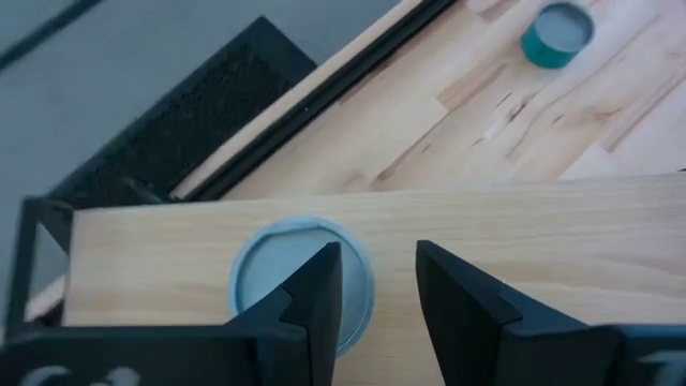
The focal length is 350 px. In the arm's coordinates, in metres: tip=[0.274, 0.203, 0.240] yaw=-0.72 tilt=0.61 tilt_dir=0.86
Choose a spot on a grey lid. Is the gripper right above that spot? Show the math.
Grey lid: pixel (286, 242)
Spot straight below the gripper: (370, 266)
Error right in the picture ≈ -0.038 m
Error up in the picture ≈ 0.011 m
Picture right, in the arm's axes = (cos(yaw), sin(yaw)) = (cos(-0.72), sin(-0.72)) = (0.752, -0.659)
Picture up, in the arm's axes = (-sin(yaw), cos(yaw)) = (0.659, 0.752)
Move = error right * picture right + error up * picture up = -0.038 * (0.752, -0.659) + 0.011 * (0.659, 0.752) = (-0.021, 0.033) m
Goal = tip + move = (0.274, 0.203) + (-0.021, 0.033) = (0.253, 0.236) m
Length of the move = sqrt((-0.021)^2 + 0.033^2) = 0.039 m
Lined up (within 0.02 m)? 0.039 >= 0.02, so no
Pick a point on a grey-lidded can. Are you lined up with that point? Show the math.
Grey-lidded can: pixel (558, 35)
Spot straight below the gripper: (370, 266)
Error right in the picture ≈ 0.220 m
Error up in the picture ≈ 0.258 m
Picture right, in the arm's axes = (cos(yaw), sin(yaw)) = (cos(-0.72), sin(-0.72)) = (0.752, -0.659)
Picture up, in the arm's axes = (-sin(yaw), cos(yaw)) = (0.659, 0.752)
Move = error right * picture right + error up * picture up = 0.220 * (0.752, -0.659) + 0.258 * (0.659, 0.752) = (0.335, 0.049) m
Goal = tip + move = (0.274, 0.203) + (0.335, 0.049) = (0.609, 0.252) m
Length of the move = sqrt(0.335^2 + 0.049^2) = 0.339 m
Lined up (within 0.02 m)? 0.339 >= 0.02, so no
